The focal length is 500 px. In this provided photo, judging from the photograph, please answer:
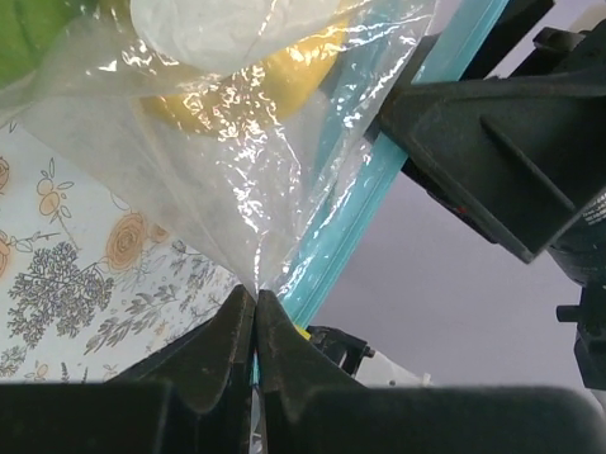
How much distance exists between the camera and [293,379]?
0.258 feet

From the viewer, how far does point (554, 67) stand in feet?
0.729

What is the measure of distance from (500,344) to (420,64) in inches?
27.68

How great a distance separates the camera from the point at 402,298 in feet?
2.681

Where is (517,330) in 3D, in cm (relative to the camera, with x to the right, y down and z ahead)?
(32.0, 15.5, 76.8)

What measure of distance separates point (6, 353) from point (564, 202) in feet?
0.850

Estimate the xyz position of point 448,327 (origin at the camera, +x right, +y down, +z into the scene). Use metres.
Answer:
(0.227, 0.159, 0.800)

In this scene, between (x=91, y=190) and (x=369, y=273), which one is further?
(x=369, y=273)

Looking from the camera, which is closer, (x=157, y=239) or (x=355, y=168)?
(x=355, y=168)

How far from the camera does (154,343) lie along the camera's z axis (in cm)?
39.0

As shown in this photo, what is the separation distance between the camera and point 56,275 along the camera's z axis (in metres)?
0.256

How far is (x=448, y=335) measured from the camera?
2.633ft

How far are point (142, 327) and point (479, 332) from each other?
583mm

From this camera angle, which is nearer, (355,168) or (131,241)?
(355,168)

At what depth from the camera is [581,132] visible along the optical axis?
0.178 metres

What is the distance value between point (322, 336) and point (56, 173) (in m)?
0.368

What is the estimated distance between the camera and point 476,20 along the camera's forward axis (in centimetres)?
17.0

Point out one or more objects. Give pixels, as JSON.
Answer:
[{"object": "light blue zipper", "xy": [358, 233]}]
